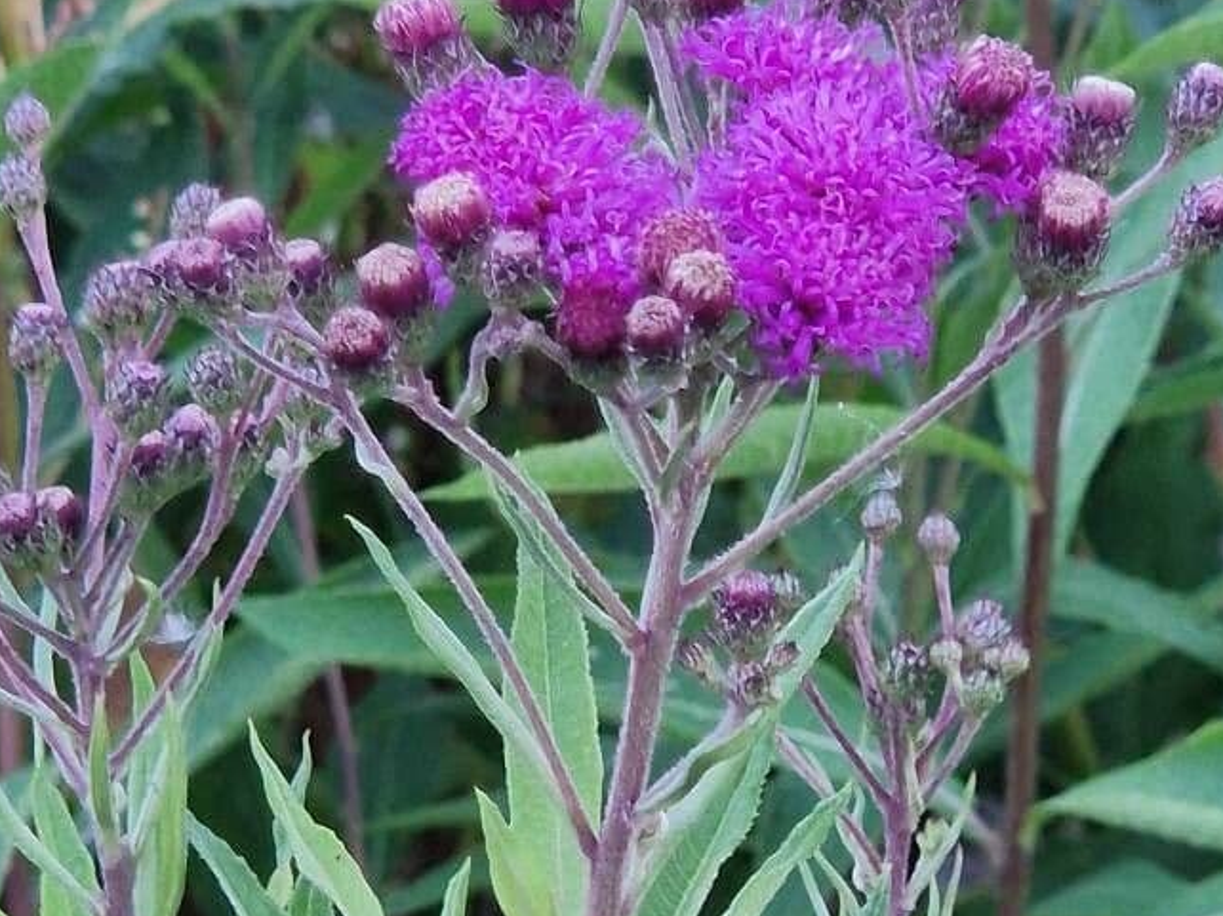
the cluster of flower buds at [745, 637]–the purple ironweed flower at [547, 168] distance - 0.067 metres
